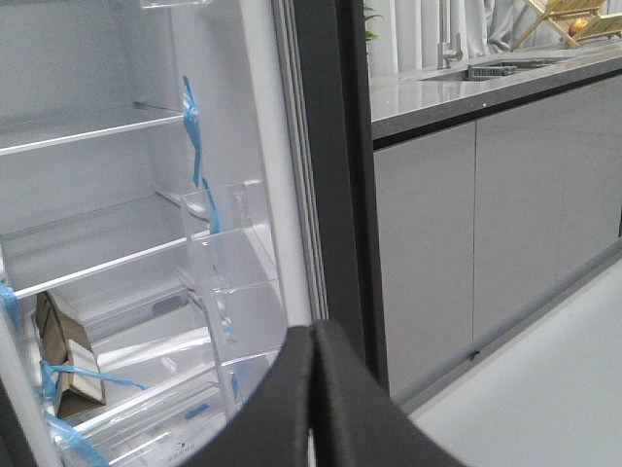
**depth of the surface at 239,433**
That's 7 cm.

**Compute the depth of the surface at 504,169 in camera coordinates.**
It's roughly 129 cm from the lens.

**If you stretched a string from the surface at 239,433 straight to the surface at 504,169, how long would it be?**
That's roughly 134 cm.

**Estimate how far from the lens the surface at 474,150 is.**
Depth: 119 cm.

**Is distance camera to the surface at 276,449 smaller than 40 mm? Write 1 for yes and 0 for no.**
0

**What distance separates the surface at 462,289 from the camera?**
129 cm, roughly.

